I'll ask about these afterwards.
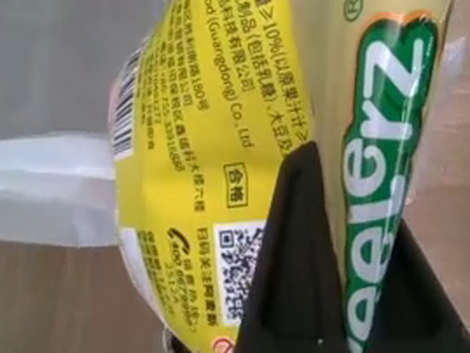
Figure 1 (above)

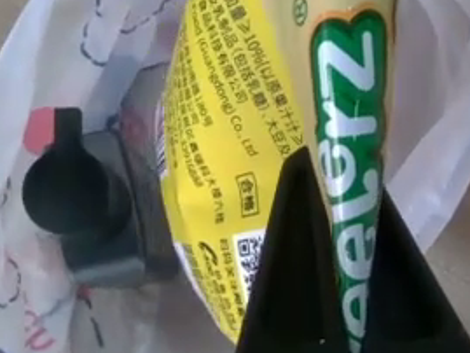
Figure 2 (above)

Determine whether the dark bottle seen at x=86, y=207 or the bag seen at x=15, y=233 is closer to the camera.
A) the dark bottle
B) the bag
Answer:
A
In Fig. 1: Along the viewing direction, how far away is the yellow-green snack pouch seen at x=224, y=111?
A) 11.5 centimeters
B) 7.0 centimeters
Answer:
A
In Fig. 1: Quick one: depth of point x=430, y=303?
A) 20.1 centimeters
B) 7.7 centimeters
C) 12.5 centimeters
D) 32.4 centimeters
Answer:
B
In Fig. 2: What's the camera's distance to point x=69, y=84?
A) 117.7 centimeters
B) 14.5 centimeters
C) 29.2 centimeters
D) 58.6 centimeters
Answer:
C
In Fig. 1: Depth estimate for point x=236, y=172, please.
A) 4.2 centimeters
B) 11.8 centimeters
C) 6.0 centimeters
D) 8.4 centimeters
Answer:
B
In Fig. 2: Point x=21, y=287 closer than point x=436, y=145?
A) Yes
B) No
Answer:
B
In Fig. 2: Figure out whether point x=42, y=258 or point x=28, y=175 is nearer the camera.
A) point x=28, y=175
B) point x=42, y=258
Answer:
A
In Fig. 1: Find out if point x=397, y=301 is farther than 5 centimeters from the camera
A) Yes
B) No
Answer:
A
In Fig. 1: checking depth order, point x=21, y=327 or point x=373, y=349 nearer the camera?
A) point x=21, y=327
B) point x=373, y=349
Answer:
B
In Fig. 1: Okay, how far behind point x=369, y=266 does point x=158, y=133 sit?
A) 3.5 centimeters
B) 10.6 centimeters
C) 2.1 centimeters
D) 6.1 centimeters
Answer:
D
